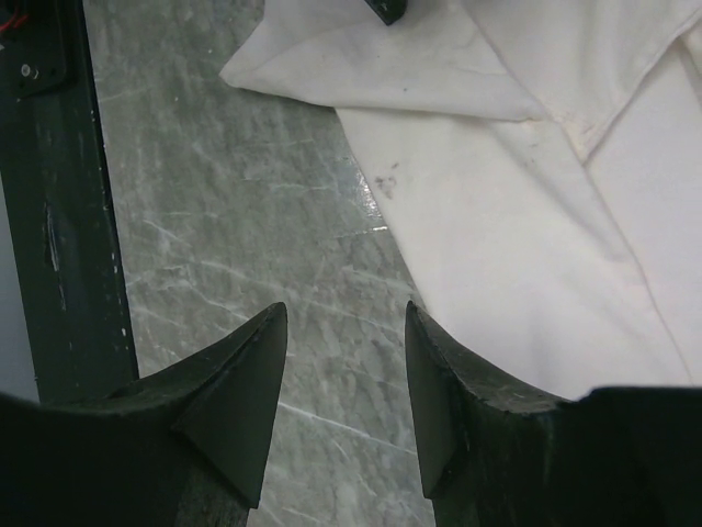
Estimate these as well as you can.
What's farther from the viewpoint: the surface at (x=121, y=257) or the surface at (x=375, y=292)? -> surface at (x=121, y=257)
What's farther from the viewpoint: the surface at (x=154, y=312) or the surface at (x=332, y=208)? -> surface at (x=154, y=312)
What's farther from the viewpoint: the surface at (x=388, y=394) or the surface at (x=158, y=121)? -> surface at (x=158, y=121)
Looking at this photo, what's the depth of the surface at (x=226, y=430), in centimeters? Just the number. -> 8.5
